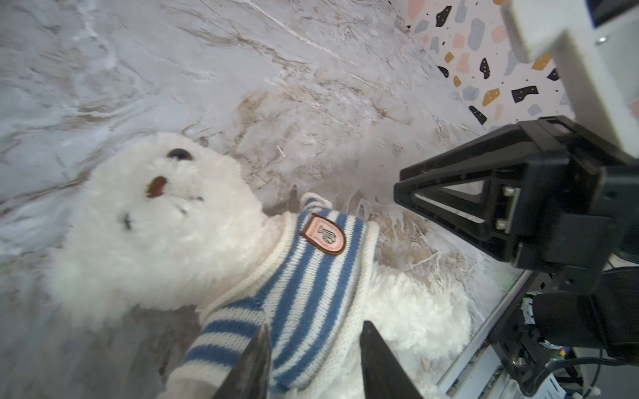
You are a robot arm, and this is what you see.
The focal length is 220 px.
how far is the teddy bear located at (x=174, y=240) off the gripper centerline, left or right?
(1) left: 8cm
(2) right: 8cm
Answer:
1
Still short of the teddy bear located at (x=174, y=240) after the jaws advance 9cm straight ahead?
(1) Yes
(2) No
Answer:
2
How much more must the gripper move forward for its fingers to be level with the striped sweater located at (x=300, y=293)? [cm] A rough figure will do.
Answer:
5cm
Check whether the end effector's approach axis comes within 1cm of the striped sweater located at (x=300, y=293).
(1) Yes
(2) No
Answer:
2
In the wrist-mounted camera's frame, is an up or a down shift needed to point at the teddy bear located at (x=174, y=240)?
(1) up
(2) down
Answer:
1
